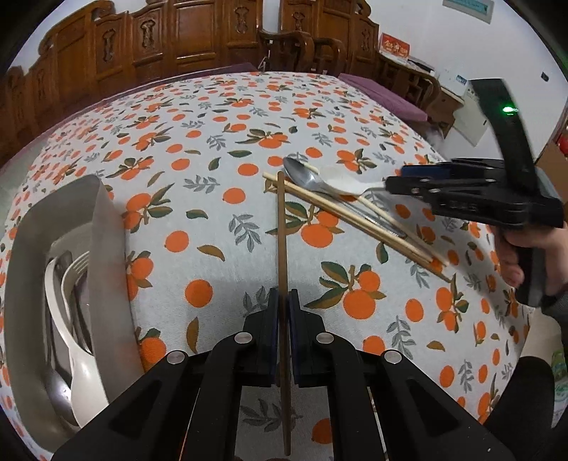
Q1. Guess how far pixel (169, 148) is from the lens. No need to be exact.
A1. ~0.23m

Q2. I'd like to know the distance between pixel (285, 170) and pixel (274, 200). No need to be exact.
A2. ~0.03m

Q3. Can you estimate how far pixel (163, 120) is from pixel (364, 345)? No need to be exact.
A3. ~0.39m

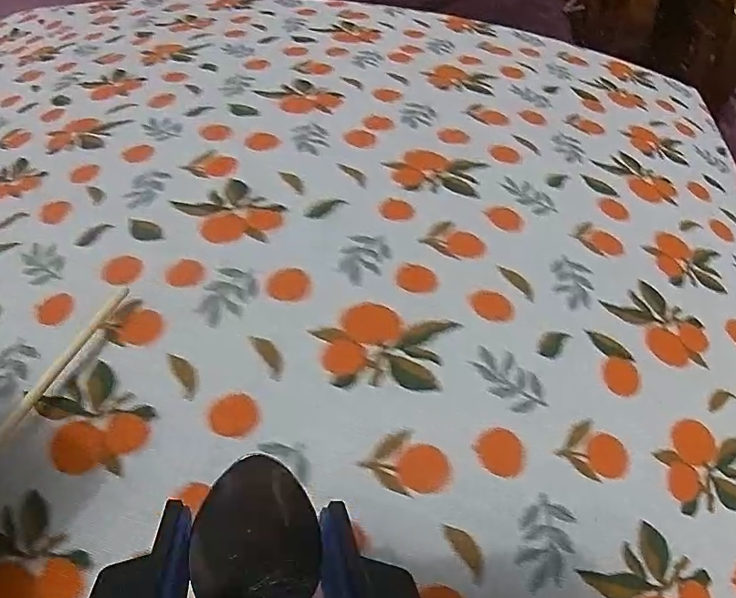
Q4. Guess how far pixel (82, 494) is from the lens. No need to be exact.
A4. ~0.19m

Q5. I'd like to know the distance between pixel (658, 332) and pixel (465, 413). No need to be exact.
A5. ~0.13m

Q6. Can you estimate how far pixel (189, 226) is from pixel (377, 277)? No need to be exact.
A6. ~0.11m

